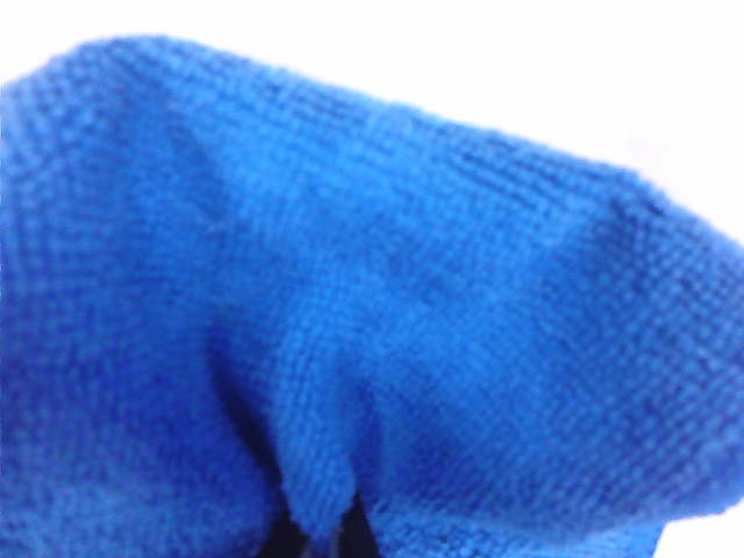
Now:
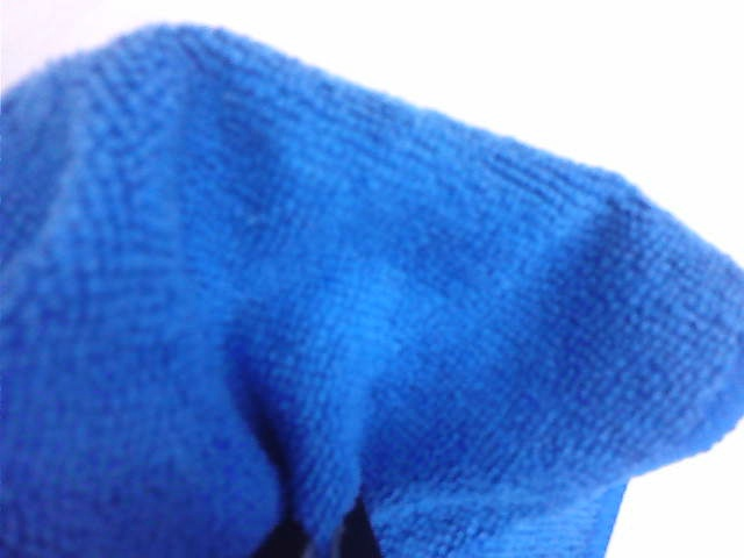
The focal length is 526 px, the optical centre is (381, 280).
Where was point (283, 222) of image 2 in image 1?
moved
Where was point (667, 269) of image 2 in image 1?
moved
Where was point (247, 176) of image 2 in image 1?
moved
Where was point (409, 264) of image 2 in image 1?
moved
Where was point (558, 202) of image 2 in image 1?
moved
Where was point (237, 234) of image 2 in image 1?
moved
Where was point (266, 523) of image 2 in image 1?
moved
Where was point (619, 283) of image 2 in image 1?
moved
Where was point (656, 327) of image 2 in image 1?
moved
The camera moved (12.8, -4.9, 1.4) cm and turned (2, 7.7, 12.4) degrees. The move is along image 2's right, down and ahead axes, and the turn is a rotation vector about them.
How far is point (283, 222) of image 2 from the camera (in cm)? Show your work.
In image 1: it moved, so can't triangulate
Depth by eye ~ 7.2 cm
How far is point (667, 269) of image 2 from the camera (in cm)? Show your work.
In image 1: it moved, so can't triangulate
Depth by eye ~ 7.8 cm
